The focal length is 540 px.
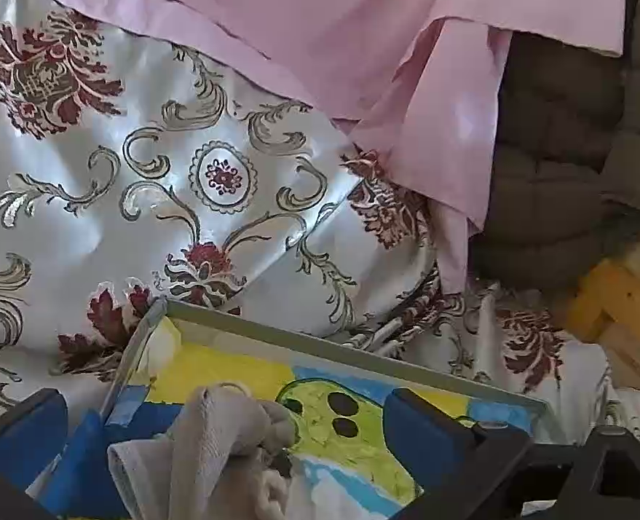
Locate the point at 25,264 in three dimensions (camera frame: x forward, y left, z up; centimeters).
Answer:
(33.8, 20.2, -0.3)

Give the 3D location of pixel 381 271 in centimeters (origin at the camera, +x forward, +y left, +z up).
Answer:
(53.0, -6.1, -1.1)

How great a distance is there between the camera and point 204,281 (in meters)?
0.418

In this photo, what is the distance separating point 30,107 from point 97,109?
0.201 ft

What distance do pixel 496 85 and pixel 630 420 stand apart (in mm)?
427

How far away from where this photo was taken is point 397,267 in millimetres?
550

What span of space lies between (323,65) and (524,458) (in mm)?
821

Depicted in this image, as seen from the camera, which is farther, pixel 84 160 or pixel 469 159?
pixel 469 159

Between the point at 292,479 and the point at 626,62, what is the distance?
639 mm

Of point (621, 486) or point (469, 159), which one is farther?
point (469, 159)

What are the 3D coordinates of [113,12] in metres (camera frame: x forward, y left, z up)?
(0.520, 0.216, 0.274)

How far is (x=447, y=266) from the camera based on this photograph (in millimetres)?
623

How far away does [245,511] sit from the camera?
0.742 ft

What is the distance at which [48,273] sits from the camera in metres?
0.346

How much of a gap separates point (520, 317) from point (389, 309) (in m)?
0.189

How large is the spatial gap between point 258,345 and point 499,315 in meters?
0.318

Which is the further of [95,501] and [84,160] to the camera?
[84,160]

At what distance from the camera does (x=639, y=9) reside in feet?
1.860

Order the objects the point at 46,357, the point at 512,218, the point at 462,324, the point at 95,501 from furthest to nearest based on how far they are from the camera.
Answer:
the point at 512,218
the point at 462,324
the point at 46,357
the point at 95,501

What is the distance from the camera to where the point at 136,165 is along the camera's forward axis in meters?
0.438

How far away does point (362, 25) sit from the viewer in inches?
32.61

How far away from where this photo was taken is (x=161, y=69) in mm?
517

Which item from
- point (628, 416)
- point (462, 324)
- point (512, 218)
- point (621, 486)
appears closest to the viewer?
point (621, 486)
